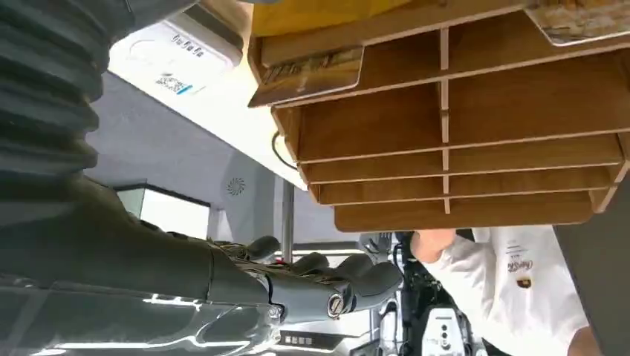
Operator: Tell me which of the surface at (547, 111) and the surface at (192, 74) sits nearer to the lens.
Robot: The surface at (547, 111).
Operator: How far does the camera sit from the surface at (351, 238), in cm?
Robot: 716.5cm.
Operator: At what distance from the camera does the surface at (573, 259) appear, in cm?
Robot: 25.6cm.
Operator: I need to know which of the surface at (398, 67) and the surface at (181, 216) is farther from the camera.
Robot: The surface at (181, 216).
